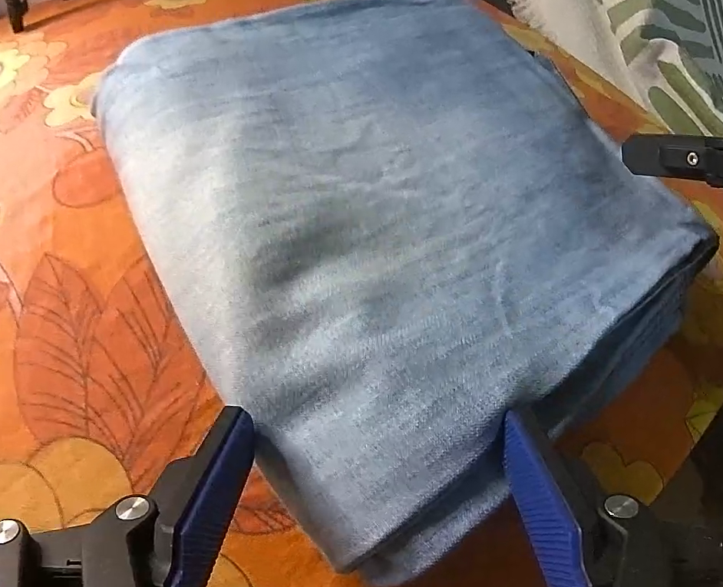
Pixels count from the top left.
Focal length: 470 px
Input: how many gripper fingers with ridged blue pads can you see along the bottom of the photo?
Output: there are two of them.
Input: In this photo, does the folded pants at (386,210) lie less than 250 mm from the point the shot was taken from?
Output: yes
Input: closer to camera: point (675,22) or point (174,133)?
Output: point (174,133)
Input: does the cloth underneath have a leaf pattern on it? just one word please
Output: yes
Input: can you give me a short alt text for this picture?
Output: a folded piece of faded blue fabric lies on an orange floral cloth, with dark gripper fingers at the edges.
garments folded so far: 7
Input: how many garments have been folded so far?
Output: 7 garments
